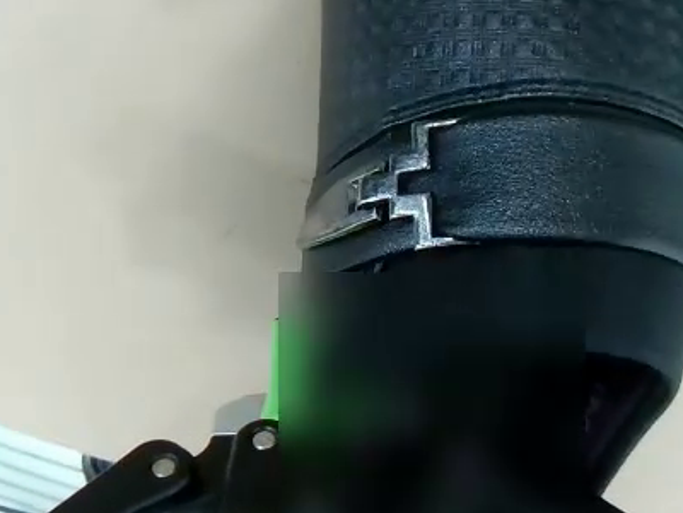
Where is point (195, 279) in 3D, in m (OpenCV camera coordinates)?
(-0.051, 0.008, 0.211)

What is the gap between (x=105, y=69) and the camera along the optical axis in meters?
0.176

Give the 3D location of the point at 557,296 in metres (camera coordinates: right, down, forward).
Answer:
(0.035, 0.007, 0.097)

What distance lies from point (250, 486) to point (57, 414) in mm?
198

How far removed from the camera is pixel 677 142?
0.102 metres

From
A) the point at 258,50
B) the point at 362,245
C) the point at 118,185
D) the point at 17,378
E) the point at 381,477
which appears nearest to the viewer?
the point at 381,477

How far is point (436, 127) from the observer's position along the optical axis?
110 mm

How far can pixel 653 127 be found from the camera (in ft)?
0.335

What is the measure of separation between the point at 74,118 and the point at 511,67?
0.463 feet

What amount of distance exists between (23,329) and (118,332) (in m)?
0.045

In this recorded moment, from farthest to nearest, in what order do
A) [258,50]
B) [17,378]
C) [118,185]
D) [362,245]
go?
[17,378] → [118,185] → [258,50] → [362,245]

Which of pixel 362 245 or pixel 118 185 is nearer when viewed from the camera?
pixel 362 245

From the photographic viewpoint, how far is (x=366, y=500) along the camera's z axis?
0.083m

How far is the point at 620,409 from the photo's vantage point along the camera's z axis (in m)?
0.103

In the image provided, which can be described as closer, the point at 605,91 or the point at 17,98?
the point at 605,91

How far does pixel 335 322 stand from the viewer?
0.324 ft

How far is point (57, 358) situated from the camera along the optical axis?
23.5 cm

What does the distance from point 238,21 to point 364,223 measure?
89 mm

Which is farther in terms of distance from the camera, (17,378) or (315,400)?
(17,378)

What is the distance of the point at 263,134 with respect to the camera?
0.604ft

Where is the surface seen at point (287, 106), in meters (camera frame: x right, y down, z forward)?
(-0.016, -0.044, 0.180)

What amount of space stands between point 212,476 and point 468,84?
83 millimetres
